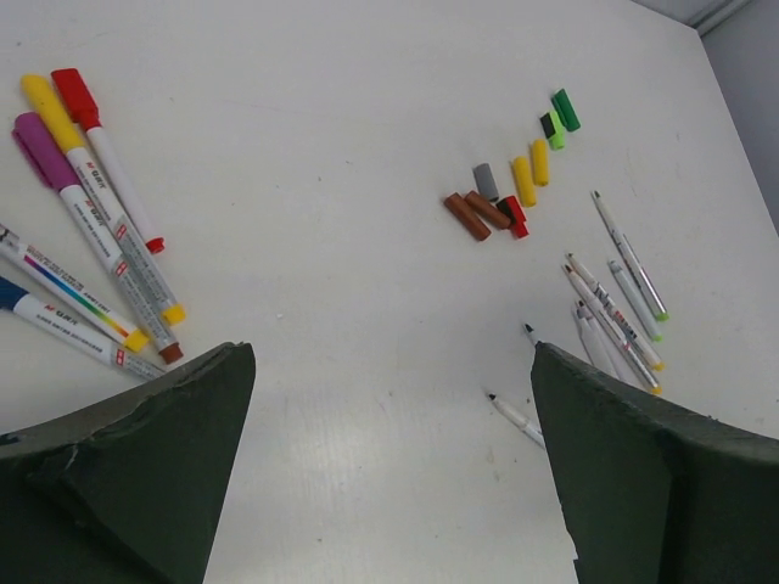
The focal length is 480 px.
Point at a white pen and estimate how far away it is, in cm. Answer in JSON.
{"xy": [639, 274], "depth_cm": 43.6}
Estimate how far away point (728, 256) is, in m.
0.54
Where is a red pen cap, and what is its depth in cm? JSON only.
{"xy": [79, 104], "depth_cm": 24.0}
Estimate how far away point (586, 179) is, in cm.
45.2
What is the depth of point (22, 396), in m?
0.21
